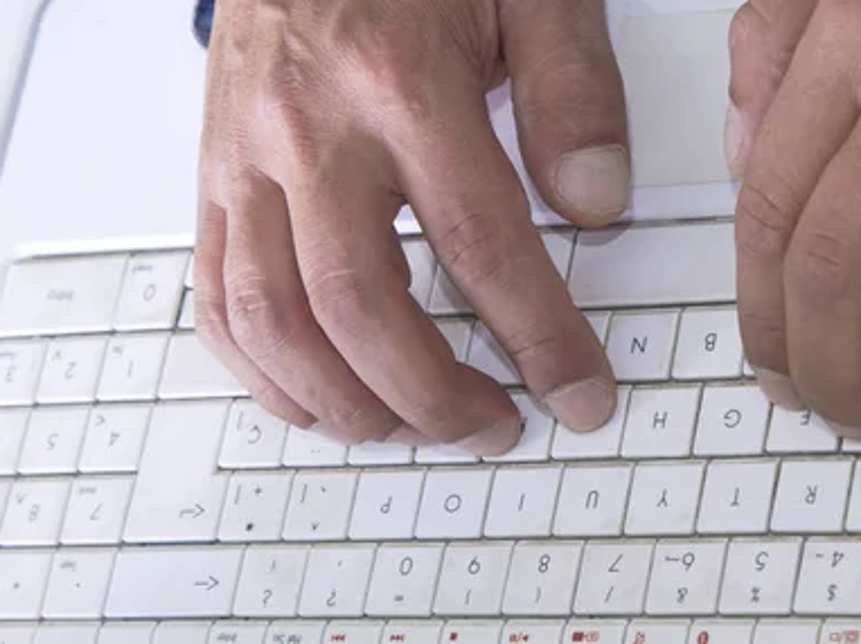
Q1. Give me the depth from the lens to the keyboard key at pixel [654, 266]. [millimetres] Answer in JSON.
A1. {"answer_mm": 730}

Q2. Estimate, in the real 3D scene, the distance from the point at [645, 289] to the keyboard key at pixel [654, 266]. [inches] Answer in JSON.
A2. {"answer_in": 0.3}

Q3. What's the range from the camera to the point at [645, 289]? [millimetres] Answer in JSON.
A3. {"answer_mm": 728}

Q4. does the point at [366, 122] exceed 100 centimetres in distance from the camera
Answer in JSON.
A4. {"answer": false}

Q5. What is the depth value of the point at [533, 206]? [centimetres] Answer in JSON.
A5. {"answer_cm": 76.2}

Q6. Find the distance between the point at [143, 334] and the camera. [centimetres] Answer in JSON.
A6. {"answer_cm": 78.8}

